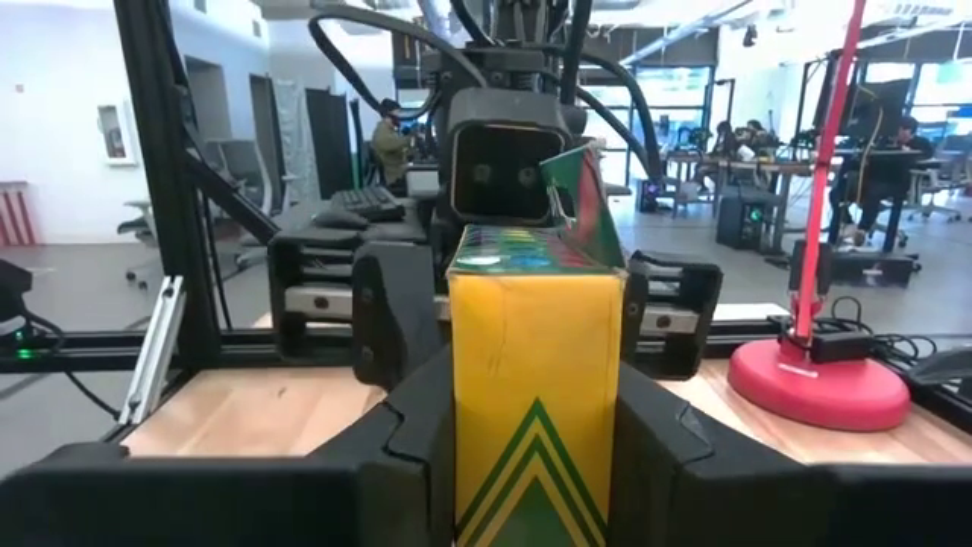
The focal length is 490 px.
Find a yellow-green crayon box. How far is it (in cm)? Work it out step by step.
Pixel: (535, 297)
Edge pixels: (454, 385), (615, 385)
Size in the image = 615 - 454 = 161 px
True size ≈ 2.6 cm
Depth = focal length · true size / size in the image = 490 · 2.6 / 161 = 7.9 cm
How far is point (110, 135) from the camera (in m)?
4.462
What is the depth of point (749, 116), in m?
4.807
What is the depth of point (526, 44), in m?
0.248
